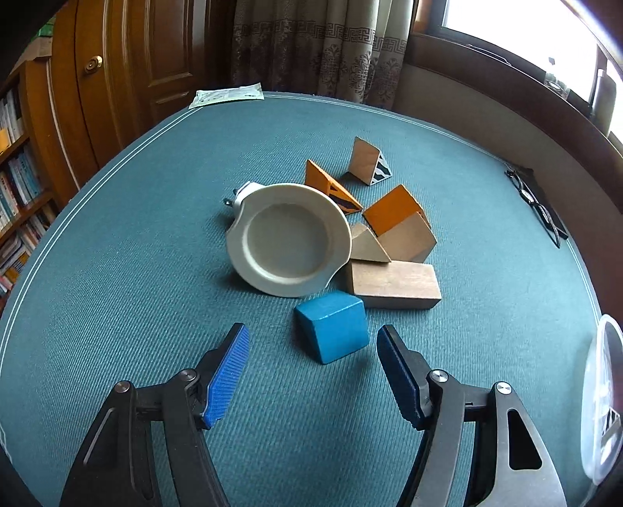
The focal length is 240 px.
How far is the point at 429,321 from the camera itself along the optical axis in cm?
13.9

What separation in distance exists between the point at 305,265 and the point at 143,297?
109 millimetres

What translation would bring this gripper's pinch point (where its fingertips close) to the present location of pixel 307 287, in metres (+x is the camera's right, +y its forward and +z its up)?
(-0.002, 0.007, 0.021)

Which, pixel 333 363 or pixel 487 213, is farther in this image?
pixel 487 213

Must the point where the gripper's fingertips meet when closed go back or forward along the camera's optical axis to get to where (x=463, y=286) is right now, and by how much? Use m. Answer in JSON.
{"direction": "forward", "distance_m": 0.028}

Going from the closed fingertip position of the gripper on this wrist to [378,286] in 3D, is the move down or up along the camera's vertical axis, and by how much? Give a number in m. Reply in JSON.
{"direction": "up", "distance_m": 0.022}

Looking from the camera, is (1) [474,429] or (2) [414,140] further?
(2) [414,140]

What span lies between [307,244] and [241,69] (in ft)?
2.852

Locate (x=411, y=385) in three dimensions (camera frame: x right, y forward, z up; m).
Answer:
(0.036, 0.072, -0.043)

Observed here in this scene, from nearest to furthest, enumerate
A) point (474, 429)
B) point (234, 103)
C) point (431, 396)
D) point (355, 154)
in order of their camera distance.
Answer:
point (431, 396), point (474, 429), point (355, 154), point (234, 103)

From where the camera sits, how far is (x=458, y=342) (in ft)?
0.430

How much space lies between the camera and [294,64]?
1.852 ft

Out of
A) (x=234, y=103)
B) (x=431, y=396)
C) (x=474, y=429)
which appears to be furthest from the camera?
(x=234, y=103)

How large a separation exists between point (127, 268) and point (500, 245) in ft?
1.117

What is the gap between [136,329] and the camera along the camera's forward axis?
115 mm

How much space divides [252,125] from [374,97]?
19.03 inches

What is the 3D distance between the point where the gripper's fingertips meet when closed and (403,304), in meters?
0.059

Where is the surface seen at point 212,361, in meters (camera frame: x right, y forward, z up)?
(-0.039, 0.083, -0.038)

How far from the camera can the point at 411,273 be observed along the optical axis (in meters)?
0.143

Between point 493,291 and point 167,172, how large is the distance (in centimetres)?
33.4

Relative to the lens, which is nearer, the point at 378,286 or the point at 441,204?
the point at 378,286

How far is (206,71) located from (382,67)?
27.10 inches

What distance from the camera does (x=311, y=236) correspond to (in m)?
0.125

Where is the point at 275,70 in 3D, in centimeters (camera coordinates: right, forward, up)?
(-11.4, 57.7, 62.0)

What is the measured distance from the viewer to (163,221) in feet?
0.553

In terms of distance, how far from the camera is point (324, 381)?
4.50 inches

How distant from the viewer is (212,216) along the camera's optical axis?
0.176m
